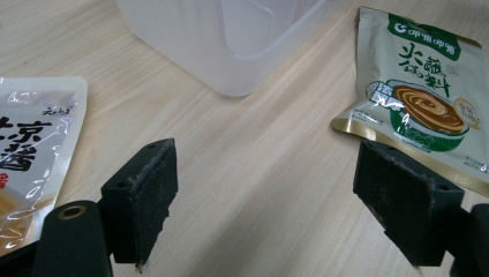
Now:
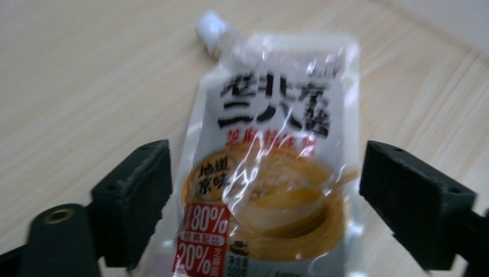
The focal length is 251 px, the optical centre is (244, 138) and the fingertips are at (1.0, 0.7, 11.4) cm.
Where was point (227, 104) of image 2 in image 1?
out of view
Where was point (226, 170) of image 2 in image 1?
out of view
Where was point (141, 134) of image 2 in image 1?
out of view
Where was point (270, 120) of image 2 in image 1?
out of view
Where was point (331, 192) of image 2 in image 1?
[17, 220]
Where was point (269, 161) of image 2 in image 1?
out of view
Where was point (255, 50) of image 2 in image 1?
out of view
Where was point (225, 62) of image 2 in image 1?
out of view
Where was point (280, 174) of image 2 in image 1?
out of view
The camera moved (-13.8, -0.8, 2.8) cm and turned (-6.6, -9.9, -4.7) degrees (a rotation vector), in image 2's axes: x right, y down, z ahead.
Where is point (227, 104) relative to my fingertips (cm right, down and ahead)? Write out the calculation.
Match in image 1: out of view, so can't triangulate
Depth by eye ≈ 13.7 cm
Right of the camera = (x − centre x) × depth ÷ focal length = (227 − 244) × 13.7 ÷ 251 = -0.9 cm
Down from the camera = (y − centre y) × depth ÷ focal length = (104 − 138) × 13.7 ÷ 251 = -1.9 cm
From the fingertips = (right, down, depth) − fingertips = (-0.9, -1.9, 13.7) − (1.0, 0.7, 11.4) = (-1.9, -2.6, 2.3) cm
Between the fingers? no
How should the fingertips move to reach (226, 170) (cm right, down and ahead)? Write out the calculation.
Match in image 1: out of view, so can't triangulate
Depth by eye ≈ 12.0 cm
Right of the camera = (x − centre x) × depth ÷ focal length = (226 − 244) × 12.0 ÷ 251 = -0.9 cm
Down from the camera = (y − centre y) × depth ÷ focal length = (170 − 138) × 12.0 ÷ 251 = 1.5 cm
From the fingertips = (right, down, depth) − fingertips = (-0.9, 1.5, 12.0) − (1.0, 0.7, 11.4) = (-1.9, 0.8, 0.6) cm
Between the fingers? yes
